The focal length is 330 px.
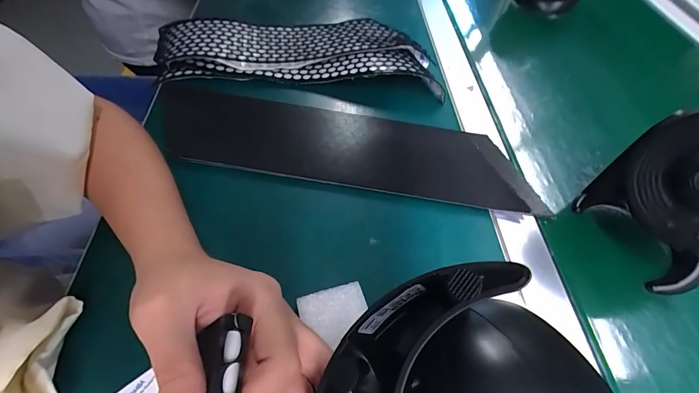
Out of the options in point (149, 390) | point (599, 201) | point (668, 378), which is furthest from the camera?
point (599, 201)

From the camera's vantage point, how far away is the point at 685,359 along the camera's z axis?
25.3cm

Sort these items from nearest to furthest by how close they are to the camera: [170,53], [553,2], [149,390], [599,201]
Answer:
[149,390], [599,201], [170,53], [553,2]

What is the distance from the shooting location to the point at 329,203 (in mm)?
315

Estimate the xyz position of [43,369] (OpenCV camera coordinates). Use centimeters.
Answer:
(-18.2, 10.3, 19.8)

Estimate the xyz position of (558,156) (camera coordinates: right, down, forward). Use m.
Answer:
(0.235, -0.045, 0.375)

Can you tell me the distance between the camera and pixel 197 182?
1.019 ft

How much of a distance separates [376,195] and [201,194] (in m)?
0.16

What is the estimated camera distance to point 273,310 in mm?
144

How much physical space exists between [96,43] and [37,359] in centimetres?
81.6

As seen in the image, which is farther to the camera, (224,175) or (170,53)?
(170,53)

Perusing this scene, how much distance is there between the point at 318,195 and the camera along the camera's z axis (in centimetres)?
31.5

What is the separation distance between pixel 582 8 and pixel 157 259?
77.2cm

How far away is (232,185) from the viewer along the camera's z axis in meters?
0.31

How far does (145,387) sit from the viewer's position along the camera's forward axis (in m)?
0.21

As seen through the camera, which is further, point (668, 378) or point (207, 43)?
point (207, 43)

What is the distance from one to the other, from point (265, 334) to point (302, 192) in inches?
7.45

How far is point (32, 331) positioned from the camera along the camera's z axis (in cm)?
19.6

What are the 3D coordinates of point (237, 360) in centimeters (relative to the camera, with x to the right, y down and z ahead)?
(-3.9, 5.7, 11.6)

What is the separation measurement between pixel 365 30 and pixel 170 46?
24.3 cm

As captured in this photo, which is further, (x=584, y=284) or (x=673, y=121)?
(x=584, y=284)

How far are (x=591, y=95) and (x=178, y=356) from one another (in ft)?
3.15

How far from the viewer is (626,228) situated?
1.044 ft
